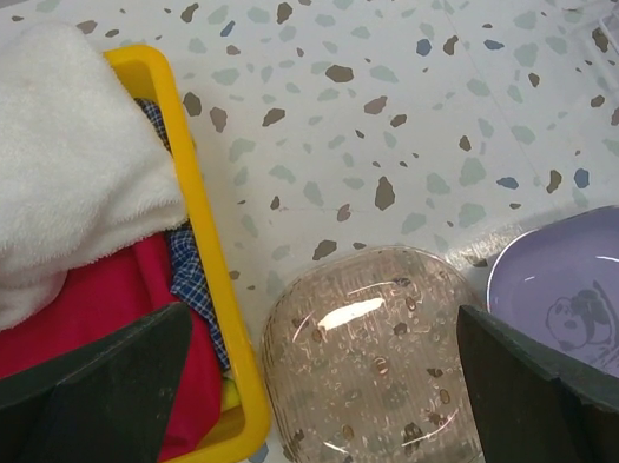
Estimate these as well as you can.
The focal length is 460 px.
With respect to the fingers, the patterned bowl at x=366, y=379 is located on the right.
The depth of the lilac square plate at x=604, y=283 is 12.5 in.
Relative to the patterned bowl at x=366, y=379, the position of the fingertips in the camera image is higher.
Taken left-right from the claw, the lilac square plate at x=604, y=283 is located 7.3 in to the right.
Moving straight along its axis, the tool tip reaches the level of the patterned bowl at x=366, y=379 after 1.9 in.
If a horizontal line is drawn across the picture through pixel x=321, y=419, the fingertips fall above it.
